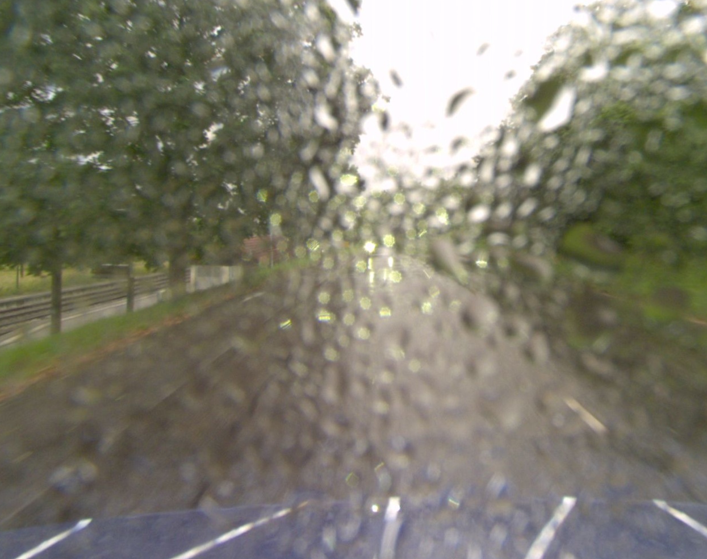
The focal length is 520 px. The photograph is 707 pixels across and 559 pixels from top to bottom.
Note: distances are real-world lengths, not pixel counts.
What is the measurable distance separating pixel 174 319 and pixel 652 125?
10183mm

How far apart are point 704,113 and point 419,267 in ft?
42.3

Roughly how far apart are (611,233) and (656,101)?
12.3ft

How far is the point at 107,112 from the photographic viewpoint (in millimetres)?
9379

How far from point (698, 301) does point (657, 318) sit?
2.46ft

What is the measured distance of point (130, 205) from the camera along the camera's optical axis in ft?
32.6

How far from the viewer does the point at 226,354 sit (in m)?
7.02

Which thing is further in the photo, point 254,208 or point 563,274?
point 254,208

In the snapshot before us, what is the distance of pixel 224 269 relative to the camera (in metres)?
37.4

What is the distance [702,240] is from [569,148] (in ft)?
17.5

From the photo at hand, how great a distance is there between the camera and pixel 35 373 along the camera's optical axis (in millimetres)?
5804

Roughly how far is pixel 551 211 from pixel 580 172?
4279mm

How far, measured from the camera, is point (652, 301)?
10080 mm

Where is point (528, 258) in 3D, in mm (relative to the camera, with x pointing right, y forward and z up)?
(7448, 21053, 902)

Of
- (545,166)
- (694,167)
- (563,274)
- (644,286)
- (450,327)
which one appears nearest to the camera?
(450,327)

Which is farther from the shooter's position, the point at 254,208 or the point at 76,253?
the point at 254,208

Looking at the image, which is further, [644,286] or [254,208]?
[254,208]

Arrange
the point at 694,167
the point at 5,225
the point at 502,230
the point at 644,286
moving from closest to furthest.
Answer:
the point at 694,167
the point at 644,286
the point at 5,225
the point at 502,230

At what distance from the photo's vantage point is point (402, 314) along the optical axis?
995cm

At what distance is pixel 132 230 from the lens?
1017 cm

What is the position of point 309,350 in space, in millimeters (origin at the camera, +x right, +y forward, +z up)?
(-562, 7444, -979)

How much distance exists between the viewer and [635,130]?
38.9 feet

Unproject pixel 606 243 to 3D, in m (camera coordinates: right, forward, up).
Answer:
(7.60, 14.74, 1.09)
